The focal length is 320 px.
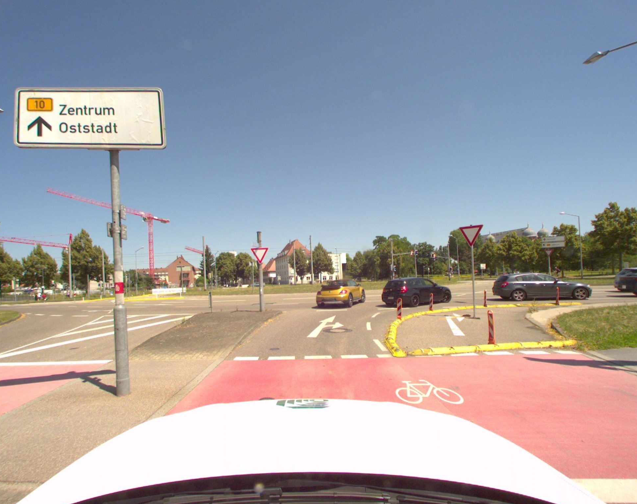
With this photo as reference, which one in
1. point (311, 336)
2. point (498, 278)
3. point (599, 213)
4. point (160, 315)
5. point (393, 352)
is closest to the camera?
point (393, 352)

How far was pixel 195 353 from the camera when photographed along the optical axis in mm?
6402

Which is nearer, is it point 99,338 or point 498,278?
point 99,338

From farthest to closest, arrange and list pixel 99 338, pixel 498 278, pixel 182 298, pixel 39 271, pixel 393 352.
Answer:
pixel 39 271
pixel 182 298
pixel 498 278
pixel 99 338
pixel 393 352

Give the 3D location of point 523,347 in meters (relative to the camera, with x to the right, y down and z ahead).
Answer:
(4.10, 1.93, 6.63)

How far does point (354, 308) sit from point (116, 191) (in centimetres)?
1275

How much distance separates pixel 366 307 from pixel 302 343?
29.5 feet

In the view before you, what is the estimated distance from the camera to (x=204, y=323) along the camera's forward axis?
1066 centimetres

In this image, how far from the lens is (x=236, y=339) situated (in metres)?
7.44

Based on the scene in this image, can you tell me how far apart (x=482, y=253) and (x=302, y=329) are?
82121 millimetres

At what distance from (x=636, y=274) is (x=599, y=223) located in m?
38.3

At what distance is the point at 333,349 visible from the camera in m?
6.75

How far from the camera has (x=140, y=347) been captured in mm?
7088

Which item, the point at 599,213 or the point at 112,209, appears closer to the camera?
the point at 112,209

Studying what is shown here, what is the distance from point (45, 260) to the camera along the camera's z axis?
6795 centimetres

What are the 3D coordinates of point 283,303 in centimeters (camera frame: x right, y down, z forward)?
(-225, 319, 1966)

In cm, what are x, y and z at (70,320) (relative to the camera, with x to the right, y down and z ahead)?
(-1322, 358, 1586)

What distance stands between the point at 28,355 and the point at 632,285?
2425cm

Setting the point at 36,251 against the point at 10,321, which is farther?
the point at 36,251

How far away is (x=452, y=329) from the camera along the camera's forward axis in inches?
351

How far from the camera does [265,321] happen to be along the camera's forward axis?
11.3 metres

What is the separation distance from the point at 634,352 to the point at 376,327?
17.6 ft

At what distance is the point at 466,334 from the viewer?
8.12 metres
